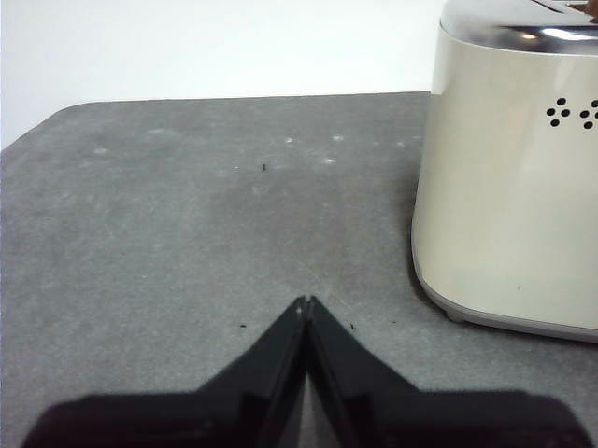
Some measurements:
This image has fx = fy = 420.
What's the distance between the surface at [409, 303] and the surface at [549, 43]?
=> ~178mm
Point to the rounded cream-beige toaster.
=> [509, 205]
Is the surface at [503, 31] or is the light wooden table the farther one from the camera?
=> I'd need a view that shows the light wooden table, and this one doesn't.
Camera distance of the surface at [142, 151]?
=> ~529mm
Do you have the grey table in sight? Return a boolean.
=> true
